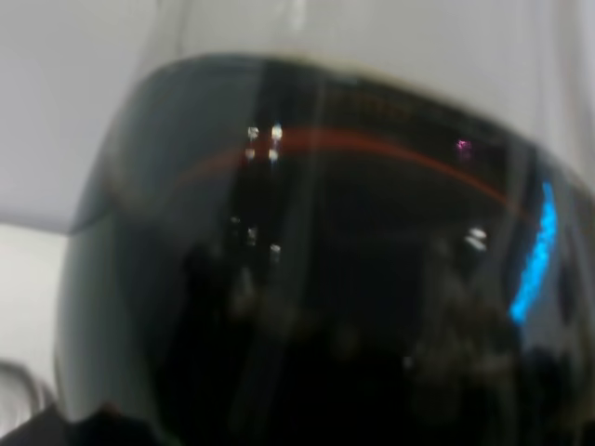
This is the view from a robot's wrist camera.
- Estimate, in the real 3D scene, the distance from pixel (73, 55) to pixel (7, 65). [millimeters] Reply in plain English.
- About 36 millimeters.
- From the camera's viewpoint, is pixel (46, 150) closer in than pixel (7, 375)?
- No.
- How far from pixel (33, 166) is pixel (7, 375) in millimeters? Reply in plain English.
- Around 203 millimeters, point to point.
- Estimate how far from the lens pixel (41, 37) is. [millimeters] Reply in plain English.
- Around 302 millimeters.
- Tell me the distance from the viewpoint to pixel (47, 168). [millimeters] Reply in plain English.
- Close to 351 millimeters.
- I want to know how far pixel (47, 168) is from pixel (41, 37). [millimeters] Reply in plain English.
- roughly 83 millimeters
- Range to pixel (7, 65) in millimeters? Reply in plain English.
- It's roughly 308 millimeters from the lens.
